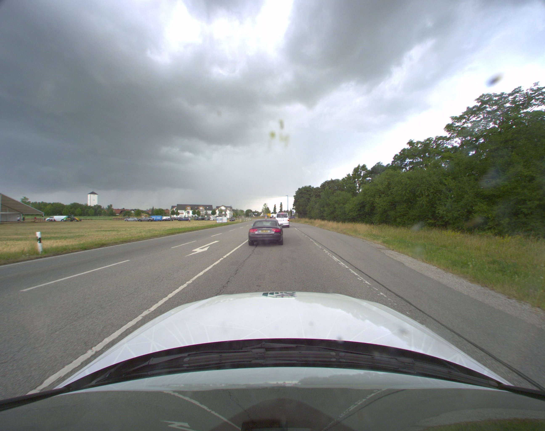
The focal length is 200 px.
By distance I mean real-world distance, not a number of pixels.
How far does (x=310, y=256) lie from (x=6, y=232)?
155 feet

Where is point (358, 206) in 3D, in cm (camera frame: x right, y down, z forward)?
(1152, -114, 2844)

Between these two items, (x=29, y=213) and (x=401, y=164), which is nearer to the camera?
(x=401, y=164)

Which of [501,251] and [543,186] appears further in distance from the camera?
[543,186]

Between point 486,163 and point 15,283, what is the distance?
905 inches

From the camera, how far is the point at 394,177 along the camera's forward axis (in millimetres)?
23851

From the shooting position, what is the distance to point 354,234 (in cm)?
1736

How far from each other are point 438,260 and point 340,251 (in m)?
3.33

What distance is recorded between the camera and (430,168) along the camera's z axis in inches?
745

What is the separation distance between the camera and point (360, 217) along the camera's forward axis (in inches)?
1138

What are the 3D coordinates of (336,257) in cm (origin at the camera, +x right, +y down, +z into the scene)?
(217, 153, 733)

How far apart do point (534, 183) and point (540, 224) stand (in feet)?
6.33

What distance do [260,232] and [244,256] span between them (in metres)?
2.26

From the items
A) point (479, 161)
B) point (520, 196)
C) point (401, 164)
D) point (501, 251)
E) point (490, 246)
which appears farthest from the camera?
point (401, 164)

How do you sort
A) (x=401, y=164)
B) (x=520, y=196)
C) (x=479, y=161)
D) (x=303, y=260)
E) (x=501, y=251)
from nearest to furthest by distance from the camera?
(x=303, y=260) → (x=501, y=251) → (x=520, y=196) → (x=479, y=161) → (x=401, y=164)

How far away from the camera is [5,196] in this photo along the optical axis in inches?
2091

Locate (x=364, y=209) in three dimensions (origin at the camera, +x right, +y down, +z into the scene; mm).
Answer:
(12458, -677, 28668)

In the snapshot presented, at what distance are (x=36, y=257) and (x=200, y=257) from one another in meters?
6.79

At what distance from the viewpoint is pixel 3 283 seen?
5043 millimetres

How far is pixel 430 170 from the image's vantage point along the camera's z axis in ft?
65.8

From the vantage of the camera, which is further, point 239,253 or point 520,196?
point 520,196

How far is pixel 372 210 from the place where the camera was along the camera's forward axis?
91.6 feet

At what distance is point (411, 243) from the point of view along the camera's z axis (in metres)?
10.8
